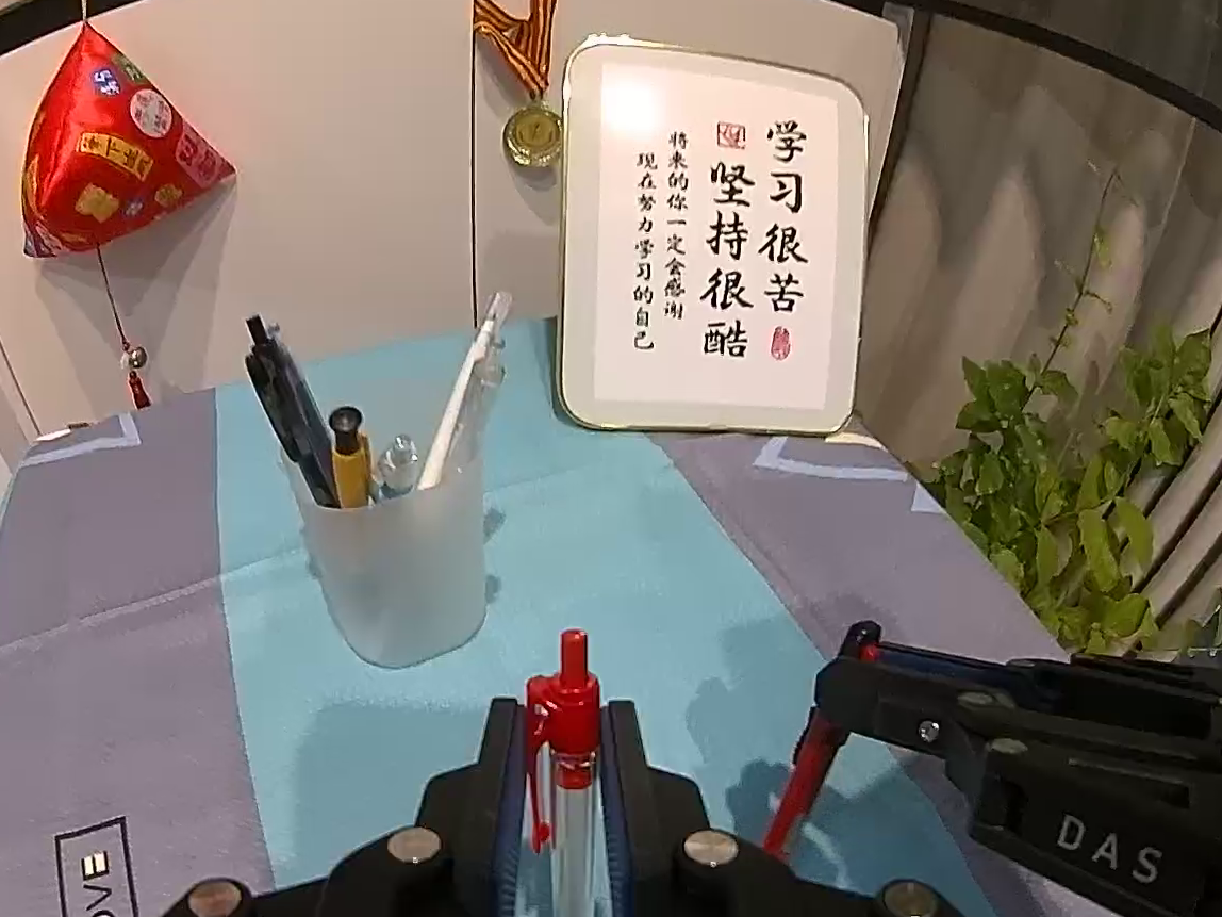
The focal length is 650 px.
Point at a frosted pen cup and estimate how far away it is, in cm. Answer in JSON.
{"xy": [397, 569], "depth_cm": 22.7}
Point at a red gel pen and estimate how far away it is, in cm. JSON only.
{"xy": [563, 708], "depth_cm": 11.6}
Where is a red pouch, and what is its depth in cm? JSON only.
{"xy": [114, 156], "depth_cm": 31.4}
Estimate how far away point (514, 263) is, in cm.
64.4
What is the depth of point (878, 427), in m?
0.961
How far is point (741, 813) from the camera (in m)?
0.233
